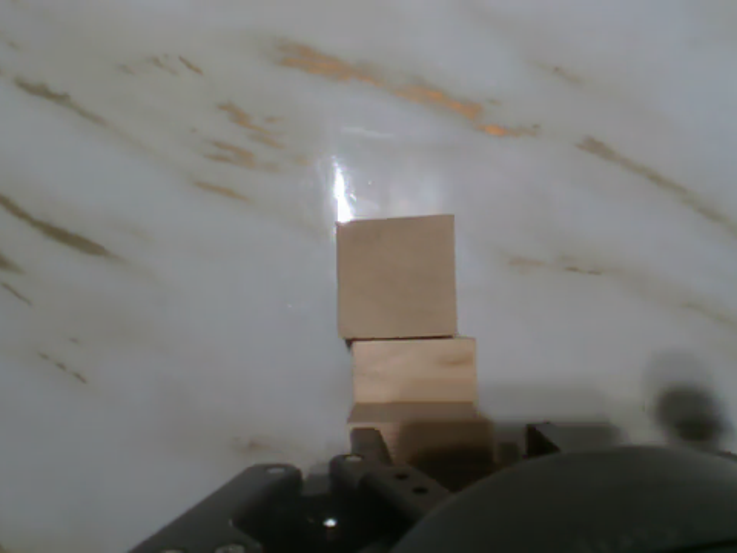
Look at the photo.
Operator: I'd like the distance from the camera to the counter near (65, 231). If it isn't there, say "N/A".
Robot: 336 mm
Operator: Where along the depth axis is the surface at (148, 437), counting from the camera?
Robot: 331 mm
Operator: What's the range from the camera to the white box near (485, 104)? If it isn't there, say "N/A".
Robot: N/A
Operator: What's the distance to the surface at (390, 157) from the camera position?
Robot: 332 mm
